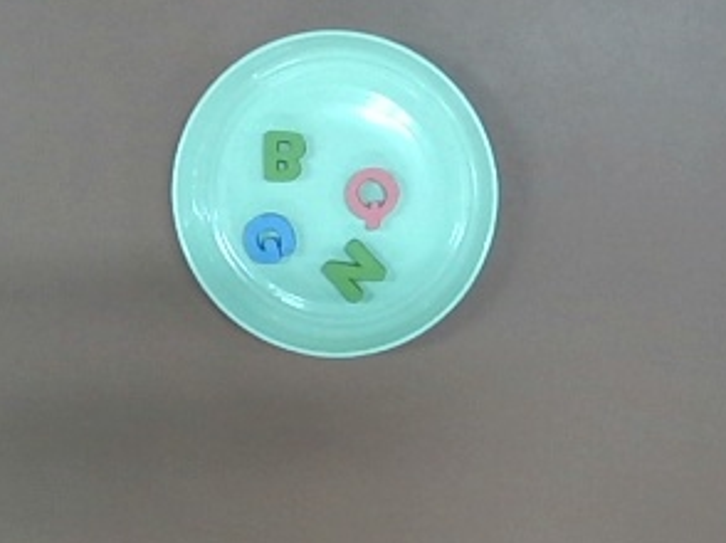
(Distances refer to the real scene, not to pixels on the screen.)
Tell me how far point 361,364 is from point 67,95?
0.252 metres

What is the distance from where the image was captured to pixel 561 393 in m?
0.614

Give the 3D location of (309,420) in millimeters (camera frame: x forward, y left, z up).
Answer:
(629, 34, -98)

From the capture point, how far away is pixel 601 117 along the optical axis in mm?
588

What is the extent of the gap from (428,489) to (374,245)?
16.7 cm

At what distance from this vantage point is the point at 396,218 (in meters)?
0.603

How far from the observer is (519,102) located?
0.590 m

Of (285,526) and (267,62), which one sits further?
(285,526)

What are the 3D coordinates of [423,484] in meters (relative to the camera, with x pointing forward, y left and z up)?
(0.630, -0.040, -0.141)

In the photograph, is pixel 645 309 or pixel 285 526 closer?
pixel 645 309

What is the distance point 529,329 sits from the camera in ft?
2.001

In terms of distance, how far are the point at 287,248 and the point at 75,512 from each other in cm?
23.4

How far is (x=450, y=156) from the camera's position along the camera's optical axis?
59.4cm

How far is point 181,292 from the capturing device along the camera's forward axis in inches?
24.54

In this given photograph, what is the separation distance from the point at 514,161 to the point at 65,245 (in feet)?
0.959

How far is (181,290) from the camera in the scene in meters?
0.623

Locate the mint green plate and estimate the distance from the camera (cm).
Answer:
(406, 97), 59.0 cm
